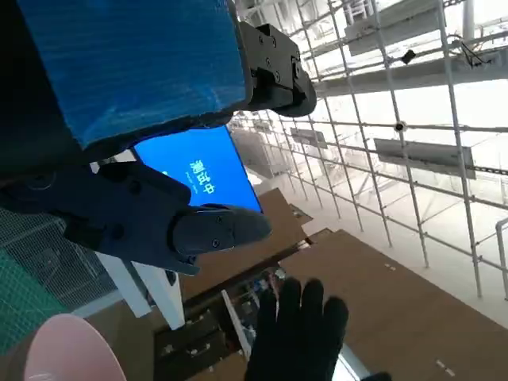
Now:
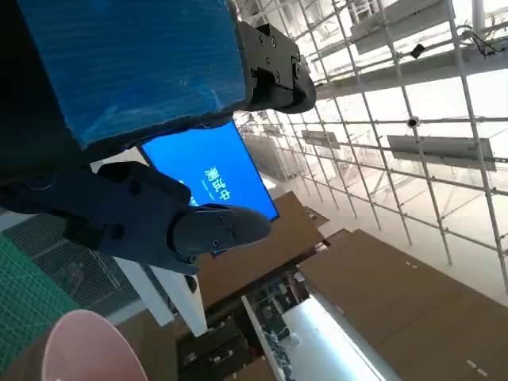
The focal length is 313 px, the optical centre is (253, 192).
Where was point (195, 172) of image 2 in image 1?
[181, 165]
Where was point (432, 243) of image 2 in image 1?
[411, 246]
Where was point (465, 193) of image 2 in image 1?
[445, 199]
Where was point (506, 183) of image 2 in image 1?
[483, 192]
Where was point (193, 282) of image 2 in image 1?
[173, 276]
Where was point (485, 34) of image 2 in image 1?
[473, 45]
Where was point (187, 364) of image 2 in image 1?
[164, 356]
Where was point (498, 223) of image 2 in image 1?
[475, 230]
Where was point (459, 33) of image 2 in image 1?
[449, 42]
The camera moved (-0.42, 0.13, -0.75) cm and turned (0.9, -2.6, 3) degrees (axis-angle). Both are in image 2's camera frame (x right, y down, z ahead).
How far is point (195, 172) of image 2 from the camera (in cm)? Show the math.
Same point in image 1: (181, 165)
Lens distortion: small
Corrected for the turn = (181, 165) rotated by (-0.9, 2.6, -3) degrees = (195, 174)
Shift in y = 174 - 172 = 2 px, too small to triangulate
Estimated depth ~ 122.0 cm
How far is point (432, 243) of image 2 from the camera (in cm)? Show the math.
Same point in image 1: (411, 246)
Lens distortion: small
Corrected for the turn = (411, 246) rotated by (-0.9, 2.6, -3) degrees = (433, 244)
Shift in x = 433 - 432 = 1 px, too small to triangulate
Estimated depth ~ 344.4 cm
